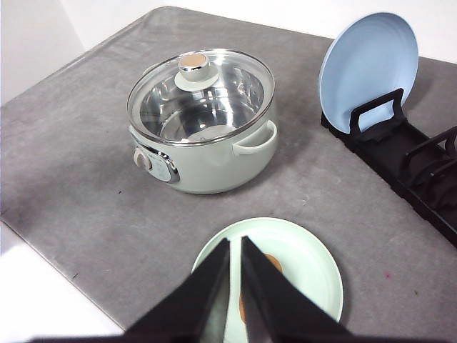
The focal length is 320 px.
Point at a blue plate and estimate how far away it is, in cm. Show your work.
Location: (372, 60)
Endpoints: (319, 94), (416, 42)
Span in the image = √((416 - 319)² + (94 - 42)²) = 110 px
Actual span ≈ 19.3 cm
Distance = focal length × actual span / span in the image = 320 × 19.3 / 110 = 56.1 cm
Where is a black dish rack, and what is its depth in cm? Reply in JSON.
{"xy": [389, 155], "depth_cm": 55.6}
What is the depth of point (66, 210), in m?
0.575
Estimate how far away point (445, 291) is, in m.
0.415
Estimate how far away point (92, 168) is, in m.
0.632
